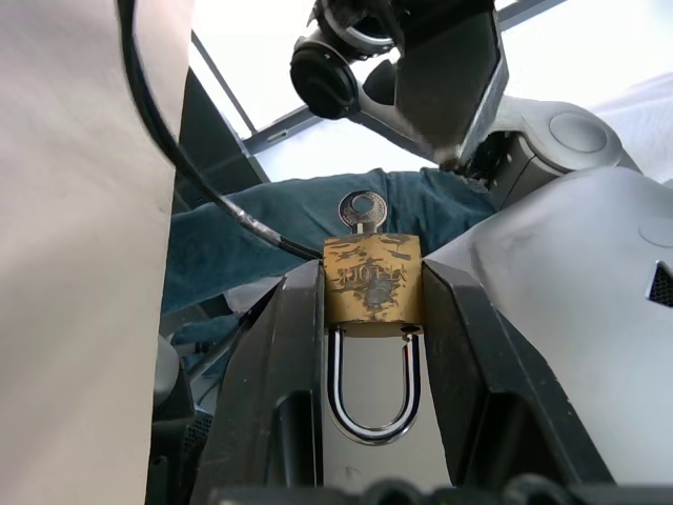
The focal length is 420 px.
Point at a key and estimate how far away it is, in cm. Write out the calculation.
Position in the image: (362, 209)
Edges: (339, 211), (387, 211)
Size in the image = 387 - 339 = 48 px
Real size: about 1.2 cm
Distance = focal length * real size / size in the image = 420 * 1.2 / 48 = 10.5 cm
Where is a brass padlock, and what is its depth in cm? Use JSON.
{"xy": [370, 282], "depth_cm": 9.5}
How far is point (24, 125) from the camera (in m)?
0.200
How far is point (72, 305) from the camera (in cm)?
18.4
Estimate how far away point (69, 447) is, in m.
0.157
